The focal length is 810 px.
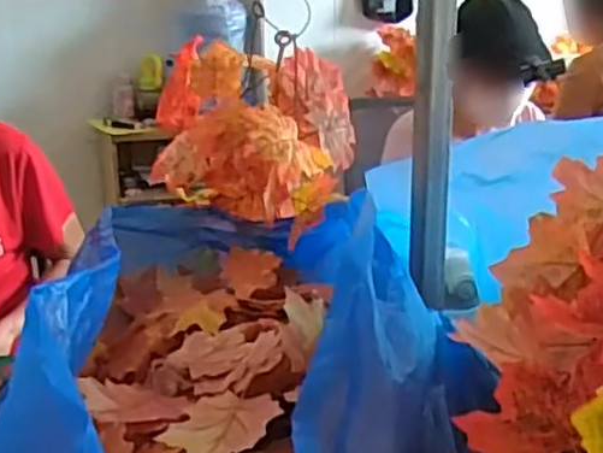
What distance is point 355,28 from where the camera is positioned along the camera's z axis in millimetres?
2874

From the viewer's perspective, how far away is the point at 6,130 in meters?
1.333

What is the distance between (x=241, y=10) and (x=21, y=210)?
1.633m

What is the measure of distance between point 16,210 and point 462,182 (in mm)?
840

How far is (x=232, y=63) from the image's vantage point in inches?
38.35

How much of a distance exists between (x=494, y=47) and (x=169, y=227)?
86.1cm

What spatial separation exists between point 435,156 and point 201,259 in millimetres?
416

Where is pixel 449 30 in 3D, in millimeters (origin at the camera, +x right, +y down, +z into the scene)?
(124, -164, 683)

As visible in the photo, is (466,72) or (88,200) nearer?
(466,72)

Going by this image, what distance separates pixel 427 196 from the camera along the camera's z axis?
725 millimetres

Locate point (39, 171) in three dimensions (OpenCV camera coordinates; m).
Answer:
(-0.429, -0.089, 1.320)

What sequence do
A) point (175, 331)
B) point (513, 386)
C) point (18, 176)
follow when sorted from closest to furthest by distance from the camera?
point (513, 386), point (175, 331), point (18, 176)

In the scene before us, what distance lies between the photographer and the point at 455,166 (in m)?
0.732

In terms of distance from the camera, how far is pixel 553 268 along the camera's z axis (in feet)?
1.887

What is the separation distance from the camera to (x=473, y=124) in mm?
1622

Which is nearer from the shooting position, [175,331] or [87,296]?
[87,296]

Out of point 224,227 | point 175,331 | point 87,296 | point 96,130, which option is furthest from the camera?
point 96,130

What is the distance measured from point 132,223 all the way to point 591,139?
1.783 feet

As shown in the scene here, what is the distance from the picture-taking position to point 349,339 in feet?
1.791

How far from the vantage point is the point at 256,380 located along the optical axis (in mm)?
636

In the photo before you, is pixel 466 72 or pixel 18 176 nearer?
pixel 18 176

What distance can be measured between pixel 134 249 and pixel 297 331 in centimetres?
43.6

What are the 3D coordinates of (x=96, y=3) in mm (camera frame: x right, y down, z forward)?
(-665, -725, 2626)
